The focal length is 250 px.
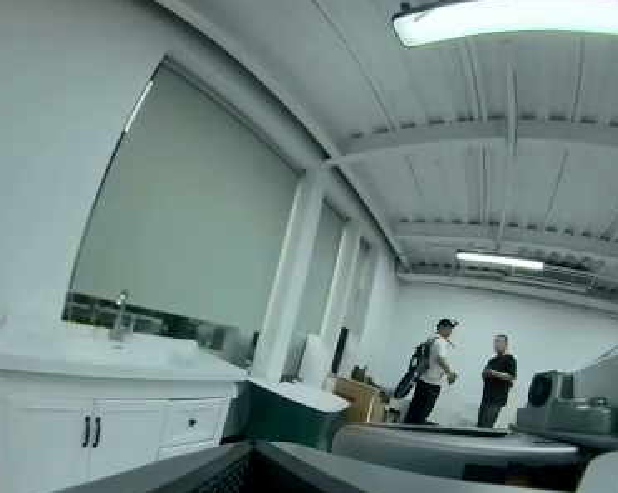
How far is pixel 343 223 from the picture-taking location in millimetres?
3510

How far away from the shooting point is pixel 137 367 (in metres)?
0.637

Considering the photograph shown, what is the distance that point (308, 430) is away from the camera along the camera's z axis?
4.131 ft

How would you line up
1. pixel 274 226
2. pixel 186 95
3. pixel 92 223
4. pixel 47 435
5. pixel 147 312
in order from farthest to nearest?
pixel 274 226
pixel 186 95
pixel 147 312
pixel 92 223
pixel 47 435

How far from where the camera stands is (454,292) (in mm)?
4337

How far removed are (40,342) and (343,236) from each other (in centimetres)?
330.0

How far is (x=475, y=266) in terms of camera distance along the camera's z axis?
166.60 inches

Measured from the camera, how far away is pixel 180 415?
776 millimetres

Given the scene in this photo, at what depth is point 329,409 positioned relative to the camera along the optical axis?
4.523ft

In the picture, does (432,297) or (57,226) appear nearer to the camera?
(57,226)

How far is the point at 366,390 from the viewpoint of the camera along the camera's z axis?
2.248 metres

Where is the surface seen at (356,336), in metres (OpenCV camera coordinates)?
(0.730, 1.278, 3.555)

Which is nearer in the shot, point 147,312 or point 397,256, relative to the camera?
point 147,312

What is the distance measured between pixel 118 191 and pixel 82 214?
13.34 inches

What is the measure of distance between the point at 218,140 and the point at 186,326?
4.655ft

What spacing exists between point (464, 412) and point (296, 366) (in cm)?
282.5

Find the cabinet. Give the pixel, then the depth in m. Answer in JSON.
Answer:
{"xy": [102, 430], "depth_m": 0.507}

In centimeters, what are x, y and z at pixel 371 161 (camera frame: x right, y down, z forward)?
(69.1, -94.0, 288.0)
